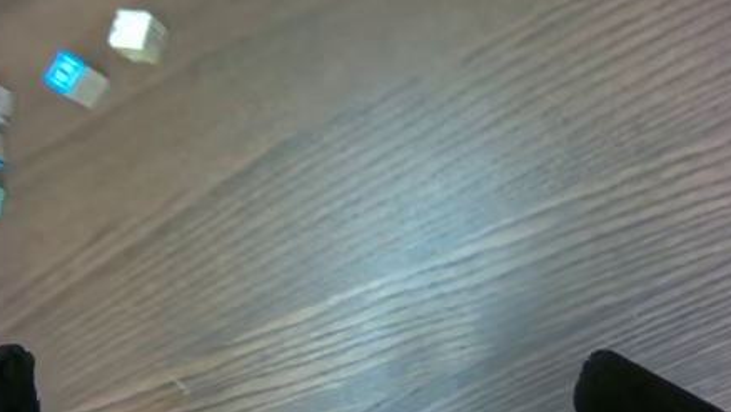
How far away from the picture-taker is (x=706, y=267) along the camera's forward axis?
337 mm

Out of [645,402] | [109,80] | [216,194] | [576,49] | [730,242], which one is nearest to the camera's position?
[645,402]

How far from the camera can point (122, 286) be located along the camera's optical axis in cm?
40.1

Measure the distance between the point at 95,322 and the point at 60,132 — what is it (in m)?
0.165

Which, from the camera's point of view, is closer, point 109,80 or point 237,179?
point 237,179

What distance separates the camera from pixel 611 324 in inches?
13.39

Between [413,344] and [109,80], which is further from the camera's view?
[109,80]

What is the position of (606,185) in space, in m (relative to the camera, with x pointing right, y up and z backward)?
(0.151, 0.013, -0.354)

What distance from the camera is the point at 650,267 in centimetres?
34.2

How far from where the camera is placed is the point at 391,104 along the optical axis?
0.389 m

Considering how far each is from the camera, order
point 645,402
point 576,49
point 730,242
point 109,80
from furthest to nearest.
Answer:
point 109,80 > point 576,49 > point 730,242 > point 645,402

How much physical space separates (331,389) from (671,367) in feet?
0.665

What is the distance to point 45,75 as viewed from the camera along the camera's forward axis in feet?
1.352

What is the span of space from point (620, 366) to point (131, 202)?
395 millimetres

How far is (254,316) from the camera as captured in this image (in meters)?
0.379

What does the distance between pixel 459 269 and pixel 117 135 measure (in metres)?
0.289

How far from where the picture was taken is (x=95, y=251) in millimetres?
411

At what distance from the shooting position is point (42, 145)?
1.437ft

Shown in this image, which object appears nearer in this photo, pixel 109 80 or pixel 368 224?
pixel 368 224

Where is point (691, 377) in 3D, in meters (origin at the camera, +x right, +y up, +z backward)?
(0.184, -0.097, -0.328)

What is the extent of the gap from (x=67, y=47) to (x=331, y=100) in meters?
0.253

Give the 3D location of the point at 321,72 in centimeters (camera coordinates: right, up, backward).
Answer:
(-3.4, 10.1, -40.4)

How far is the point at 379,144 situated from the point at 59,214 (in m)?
0.268
